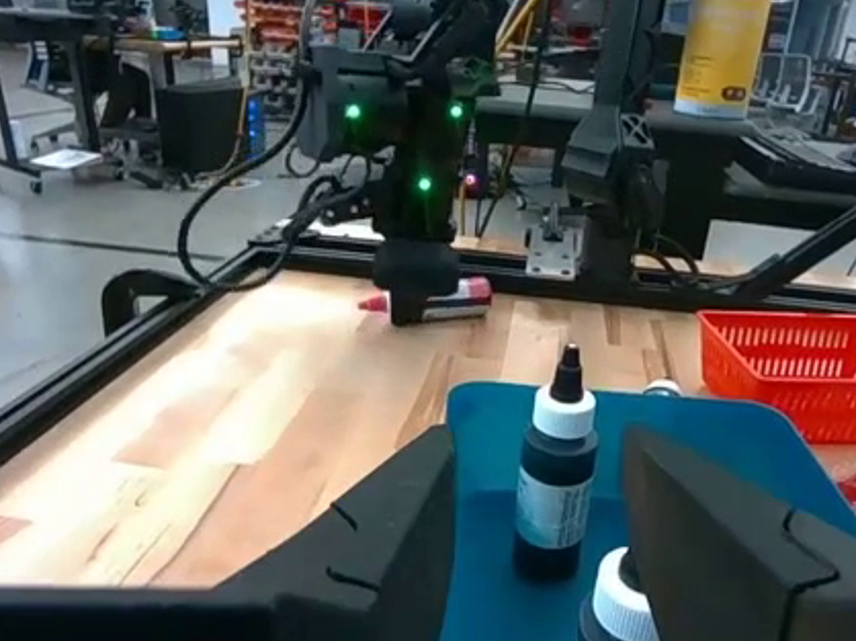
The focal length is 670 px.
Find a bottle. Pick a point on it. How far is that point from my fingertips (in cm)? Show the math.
Where the fingertips would meet: pixel (546, 447), depth: about 11.0 cm
Bottle: pixel (558, 455), depth: about 29.7 cm
Ahead = object depth - fingertip depth = 29.7 - 11.0 = 18.7 cm
Right of the fingertips: about 2.2 cm
Down from the fingertips: about 3.6 cm
Straight-line distance = sqrt(ahead^2 + right^2 + down^2) = sqrt(18.7^2 + 2.2^2 + 3.6^2) = 19.2 cm
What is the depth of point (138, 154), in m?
4.087
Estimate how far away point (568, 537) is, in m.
0.314
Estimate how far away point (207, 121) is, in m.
3.988
